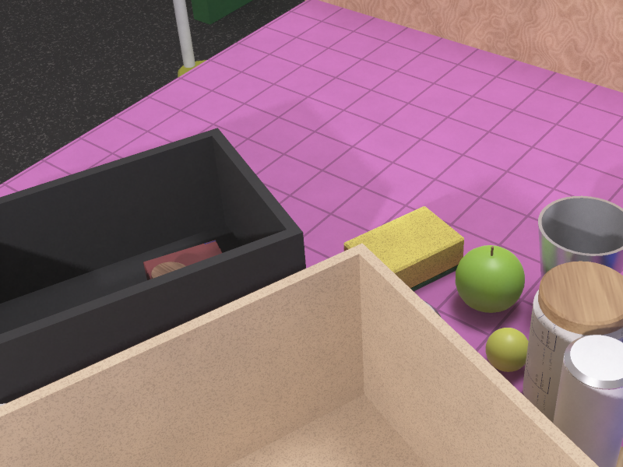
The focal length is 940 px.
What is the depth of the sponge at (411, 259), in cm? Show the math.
Actual size ~ 7.5 cm
Opposite edges: (393, 220), (423, 285)
Apparent size = sqrt((423 - 393)**2 + (285 - 220)**2) = 72 px
Distance = focal length * actual size / apparent size = 940 * 7.5 / 72 = 97.9 cm
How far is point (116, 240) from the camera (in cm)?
98.5
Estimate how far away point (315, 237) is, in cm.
101.9
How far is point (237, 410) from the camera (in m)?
0.76
